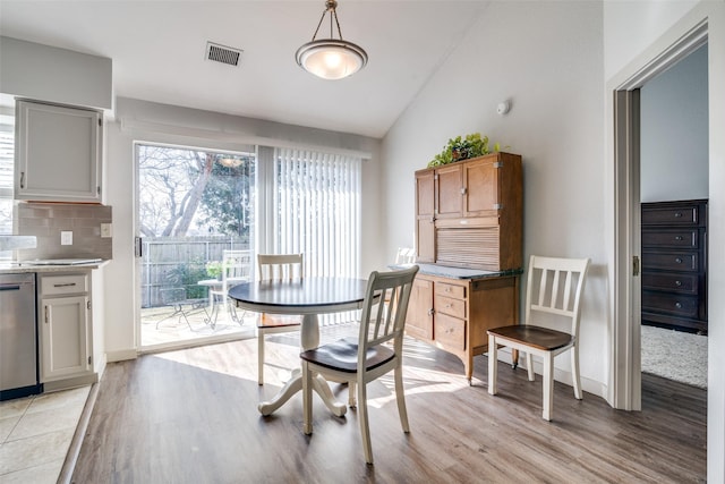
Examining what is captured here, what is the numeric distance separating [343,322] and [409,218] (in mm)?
1577

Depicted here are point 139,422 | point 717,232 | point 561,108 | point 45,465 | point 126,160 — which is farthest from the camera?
point 126,160

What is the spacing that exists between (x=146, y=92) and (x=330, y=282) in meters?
2.52

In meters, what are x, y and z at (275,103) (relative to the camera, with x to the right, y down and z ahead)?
(-0.92, -1.47, 3.80)

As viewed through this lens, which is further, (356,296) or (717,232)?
(356,296)

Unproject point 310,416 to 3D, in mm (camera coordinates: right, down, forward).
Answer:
(-293, 993, 2035)

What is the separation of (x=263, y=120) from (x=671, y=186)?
493 cm

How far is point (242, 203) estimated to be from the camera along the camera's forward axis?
400 centimetres

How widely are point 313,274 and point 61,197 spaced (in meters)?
2.43

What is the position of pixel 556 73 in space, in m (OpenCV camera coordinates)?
(1.50, -1.30, 2.76)

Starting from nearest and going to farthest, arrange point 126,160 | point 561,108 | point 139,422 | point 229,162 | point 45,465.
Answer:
point 45,465, point 139,422, point 561,108, point 126,160, point 229,162

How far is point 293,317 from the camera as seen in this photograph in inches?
120

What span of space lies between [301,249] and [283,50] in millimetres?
2092

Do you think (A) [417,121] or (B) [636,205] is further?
(A) [417,121]

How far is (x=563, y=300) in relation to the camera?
104 inches

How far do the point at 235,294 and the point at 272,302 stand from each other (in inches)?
14.4

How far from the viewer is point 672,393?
2.50m

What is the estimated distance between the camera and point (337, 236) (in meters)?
4.50

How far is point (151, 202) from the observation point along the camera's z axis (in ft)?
11.7

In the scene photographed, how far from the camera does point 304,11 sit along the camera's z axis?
286cm

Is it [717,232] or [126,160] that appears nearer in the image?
[717,232]

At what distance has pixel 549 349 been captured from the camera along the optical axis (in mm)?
2184

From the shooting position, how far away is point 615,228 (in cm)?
230
